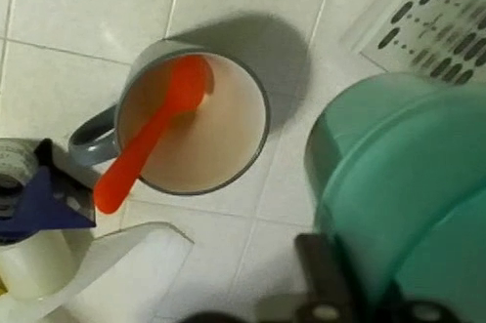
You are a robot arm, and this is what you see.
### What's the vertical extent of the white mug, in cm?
about 9.9cm

